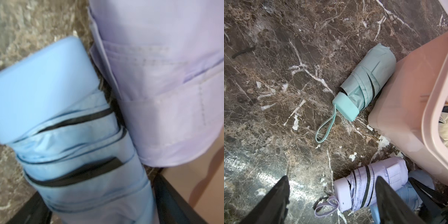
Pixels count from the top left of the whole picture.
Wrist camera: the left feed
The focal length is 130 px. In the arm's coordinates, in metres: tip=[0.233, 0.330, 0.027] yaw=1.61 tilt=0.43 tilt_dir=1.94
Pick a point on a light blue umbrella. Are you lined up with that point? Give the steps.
Light blue umbrella: pixel (47, 116)
Where the gripper would land: (105, 185)
Error right in the picture ≈ -0.034 m
Error up in the picture ≈ 0.061 m
Picture right, in the arm's axes = (cos(yaw), sin(yaw)) = (cos(1.61), sin(1.61)) = (-0.039, 0.999)
Picture up, in the arm's axes = (-sin(yaw), cos(yaw)) = (-0.999, -0.039)
Move = error right * picture right + error up * picture up = -0.034 * (-0.039, 0.999) + 0.061 * (-0.999, -0.039) = (-0.060, -0.036) m
Goal = tip + move = (0.233, 0.330) + (-0.060, -0.036) = (0.173, 0.294) m
Distance to move = sqrt((-0.060)^2 + (-0.036)^2) = 0.070 m
Lined up (within 0.02 m)? 0.070 >= 0.02, so no
